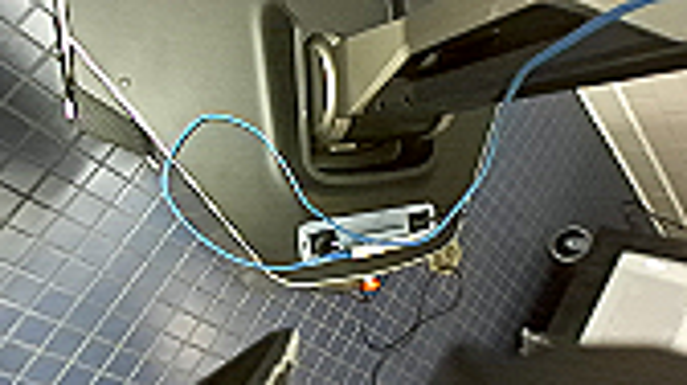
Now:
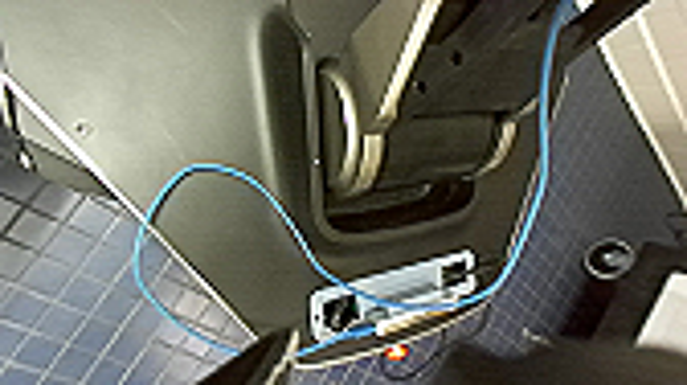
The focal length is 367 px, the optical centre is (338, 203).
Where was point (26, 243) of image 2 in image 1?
[46, 203]
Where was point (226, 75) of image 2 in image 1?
[234, 48]
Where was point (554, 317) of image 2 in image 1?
[522, 298]
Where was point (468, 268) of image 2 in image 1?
[430, 215]
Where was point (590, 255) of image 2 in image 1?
[554, 242]
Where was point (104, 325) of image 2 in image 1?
[114, 282]
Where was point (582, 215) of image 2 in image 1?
[546, 204]
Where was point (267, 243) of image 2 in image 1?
[264, 181]
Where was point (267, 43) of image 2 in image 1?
[266, 24]
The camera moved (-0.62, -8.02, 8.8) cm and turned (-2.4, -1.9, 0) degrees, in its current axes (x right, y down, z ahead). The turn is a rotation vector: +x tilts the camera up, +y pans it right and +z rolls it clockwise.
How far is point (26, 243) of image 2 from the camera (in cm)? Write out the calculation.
Match in image 1: (46, 203)
Lens distortion: small
Without the rotation = (46, 203) rotated by (2.4, 1.9, 0) degrees = (65, 188)
Parallax in y = 188 - 243 = -55 px
Pixels from centre = 188 - 203 = -15 px
Depth = (focal length * move down - pixels from centre * move ahead) / parallax = (367 * (-8.02) - (-15) * 8.8) / (-55) = (-2943.34 - (-132)) / (-55) = -2811.34 / (-55) = 51.1 cm
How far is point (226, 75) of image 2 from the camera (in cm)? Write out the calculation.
Match in image 1: (234, 48)
Lens distortion: small
Without the rotation = (234, 48) rotated by (2.4, 1.9, 0) degrees = (245, 31)
Parallax in y = 31 - 75 = -44 px
Pixels from centre = 31 - 203 = -172 px
Depth = (focal length * move down - pixels from centre * move ahead) / parallax = (367 * (-8.02) - (-172) * 8.8) / (-44) = (-2943.34 - (-1513.6)) / (-44) = -1429.74 / (-44) = 32.5 cm
